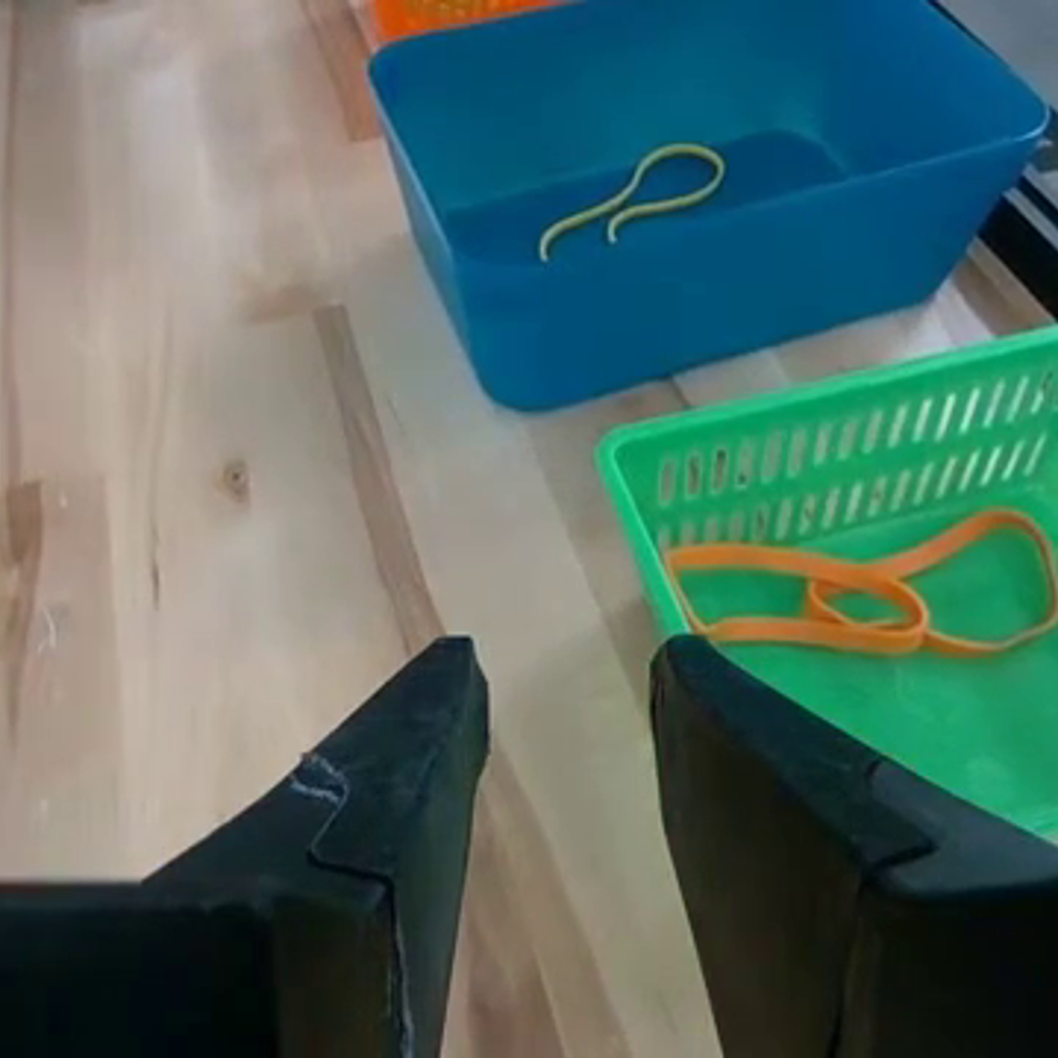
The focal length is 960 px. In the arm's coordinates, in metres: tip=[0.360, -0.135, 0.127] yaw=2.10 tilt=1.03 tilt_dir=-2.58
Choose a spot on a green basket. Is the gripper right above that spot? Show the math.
Green basket: pixel (1027, 559)
Spot straight below the gripper: (571, 968)
Gap right in the picture ≈ 0.130 m
Gap up in the picture ≈ 0.101 m
Picture right, in the arm's axes = (cos(yaw), sin(yaw)) = (cos(2.10), sin(2.10)) = (-0.505, 0.863)
Picture up, in the arm's axes = (-sin(yaw), cos(yaw)) = (-0.863, -0.505)
Move = gap right × picture right + gap up × picture up = 0.130 × (-0.505, 0.863) + 0.101 × (-0.863, -0.505) = (-0.153, 0.061) m
Target = tip + move = (0.360, -0.135) + (-0.153, 0.061) = (0.207, -0.074) m
Length of the move = √((-0.153)² + 0.061²) = 0.165 m
Lined up (within 0.02 m)? 0.165 ≥ 0.02, so no
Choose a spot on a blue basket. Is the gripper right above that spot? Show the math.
Blue basket: pixel (733, 177)
Spot straight below the gripper: (571, 968)
Gap right in the picture ≈ 0.076 m
Gap up in the picture ≈ 0.281 m
Picture right, in the arm's axes = (cos(yaw), sin(yaw)) = (cos(2.10), sin(2.10)) = (-0.505, 0.863)
Picture up, in the arm's axes = (-sin(yaw), cos(yaw)) = (-0.863, -0.505)
Move = gap right × picture right + gap up × picture up = 0.076 × (-0.505, 0.863) + 0.281 × (-0.863, -0.505) = (-0.281, -0.076) m
Target = tip + move = (0.360, -0.135) + (-0.281, -0.076) = (0.079, -0.211) m
Length of the move = √((-0.281)² + (-0.076)²) = 0.291 m
Lined up (within 0.02 m)? 0.291 ≥ 0.02, so no
